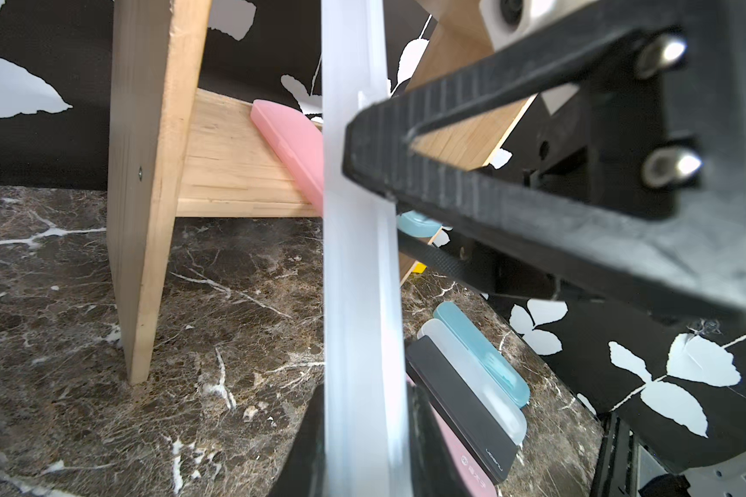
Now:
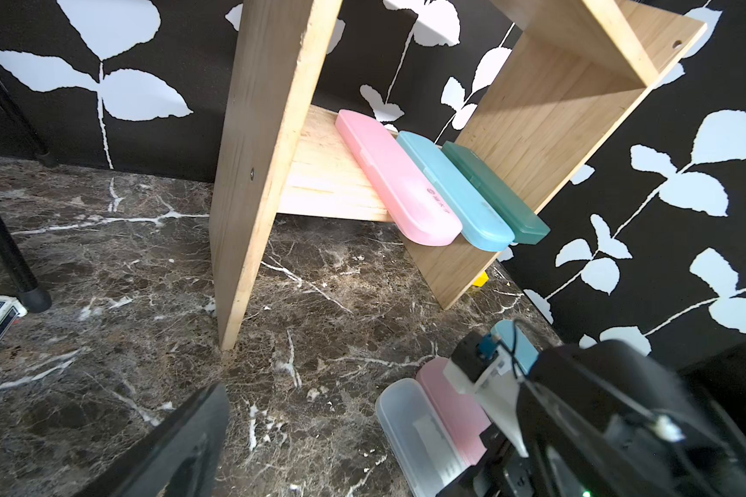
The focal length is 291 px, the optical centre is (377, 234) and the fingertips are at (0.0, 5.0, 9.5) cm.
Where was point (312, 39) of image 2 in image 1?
[185, 5]
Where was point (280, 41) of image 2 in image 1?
[152, 11]
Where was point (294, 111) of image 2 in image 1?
[177, 94]
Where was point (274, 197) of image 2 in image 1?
[168, 199]
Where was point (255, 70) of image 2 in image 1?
[133, 49]
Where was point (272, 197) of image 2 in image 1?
[165, 198]
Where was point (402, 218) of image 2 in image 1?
[325, 208]
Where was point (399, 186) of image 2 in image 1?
[321, 176]
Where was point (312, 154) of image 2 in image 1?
[220, 149]
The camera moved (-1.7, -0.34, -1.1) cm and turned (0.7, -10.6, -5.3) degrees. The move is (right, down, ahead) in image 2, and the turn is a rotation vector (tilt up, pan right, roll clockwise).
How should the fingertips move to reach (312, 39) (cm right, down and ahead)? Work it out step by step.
In image 1: (185, 5)
Lens distortion: small
Without the rotation = (185, 5) rotated by (-0.7, 10.6, 5.3) degrees = (275, 18)
Parallax in x = 275 - 312 = -37 px
Pixels from centre = 275 - 377 = -102 px
Depth = (focal length * move right - pixels from centre * move ahead) / parallax = (291 * (-1.7) - (-102) * (-1.1)) / (-37) = (-494.7 - 112.2) / (-37) = -606.9 / (-37) = 16.4 cm
Right of the camera ~ -3.7 cm
Down from the camera ~ -10.3 cm
Offset = (right, down, depth) - fingertips = (-3.7, -10.3, 16.4) - (0.0, 5.0, 9.5) = (-3.7, -15.3, 6.9) cm
Would the fingertips close on that exact spot? no
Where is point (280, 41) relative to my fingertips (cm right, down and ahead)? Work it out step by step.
In image 1: (152, 11)
Lens distortion: small
Without the rotation = (152, 11) rotated by (-0.7, 10.6, 5.3) degrees = (247, 24)
Parallax in x = 247 - 280 = -33 px
Pixels from centre = 247 - 377 = -130 px
Depth = (focal length * move right - pixels from centre * move ahead) / parallax = (291 * (-1.7) - (-130) * (-1.1)) / (-33) = (-494.7 - 143) / (-33) = -637.7 / (-33) = 19.3 cm
Right of the camera ~ -6.4 cm
Down from the camera ~ -12.0 cm
Offset = (right, down, depth) - fingertips = (-6.4, -12.0, 19.3) - (0.0, 5.0, 9.5) = (-6.4, -17.0, 9.8) cm
Would the fingertips close on that exact spot? no
